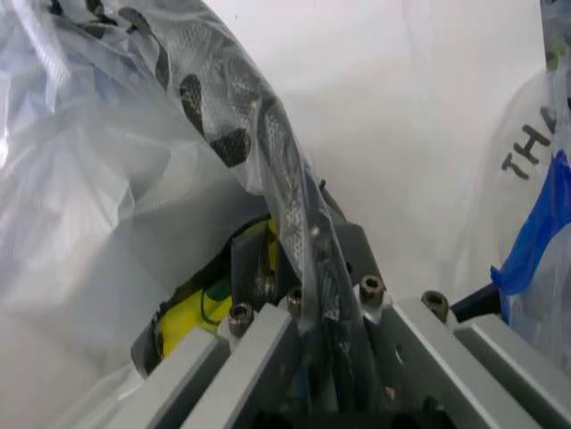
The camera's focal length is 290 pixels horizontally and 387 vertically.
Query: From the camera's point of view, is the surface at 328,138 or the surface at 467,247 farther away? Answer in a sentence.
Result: The surface at 467,247 is further away.
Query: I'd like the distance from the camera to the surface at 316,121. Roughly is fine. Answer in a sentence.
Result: It's roughly 34 cm from the lens.
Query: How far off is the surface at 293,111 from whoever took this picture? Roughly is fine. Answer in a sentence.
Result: That's 34 cm.
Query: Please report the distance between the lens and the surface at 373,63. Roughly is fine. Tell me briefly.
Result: 32 cm or so.
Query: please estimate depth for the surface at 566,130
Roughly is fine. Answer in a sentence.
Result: The depth is 28 cm.
